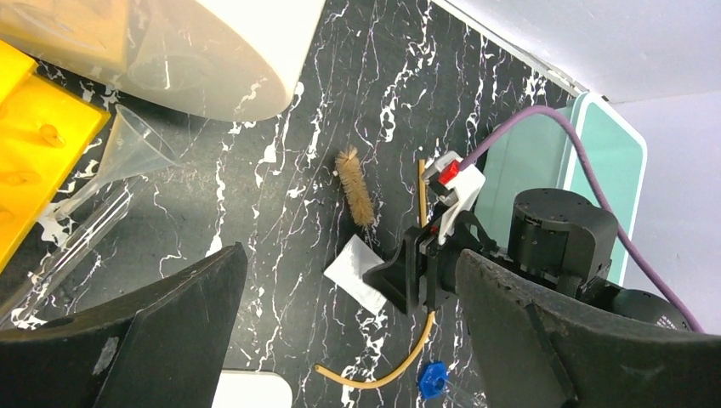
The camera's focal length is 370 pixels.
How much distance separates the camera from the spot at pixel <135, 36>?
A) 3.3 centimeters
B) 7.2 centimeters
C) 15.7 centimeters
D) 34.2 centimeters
C) 15.7 centimeters
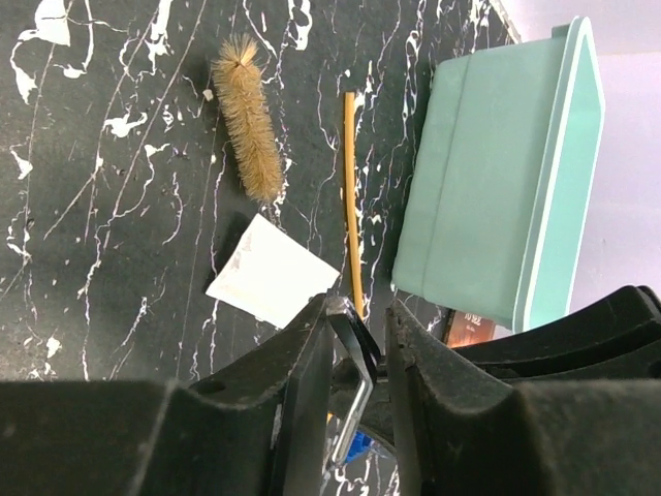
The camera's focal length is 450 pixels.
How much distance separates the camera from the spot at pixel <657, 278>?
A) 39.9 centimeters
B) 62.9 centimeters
B) 62.9 centimeters
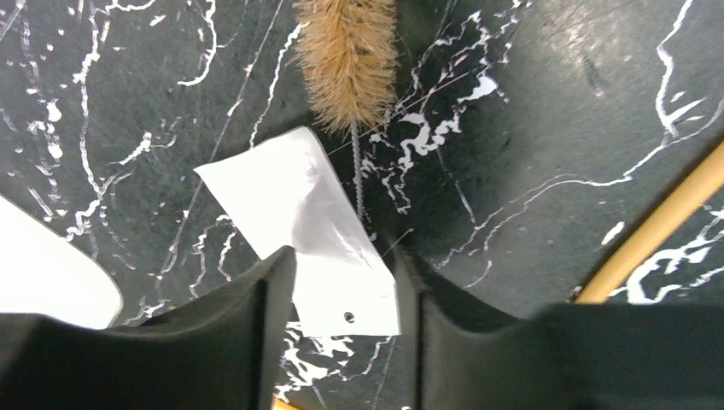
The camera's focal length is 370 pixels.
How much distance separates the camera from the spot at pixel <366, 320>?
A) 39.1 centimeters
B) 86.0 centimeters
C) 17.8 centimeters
C) 17.8 centimeters
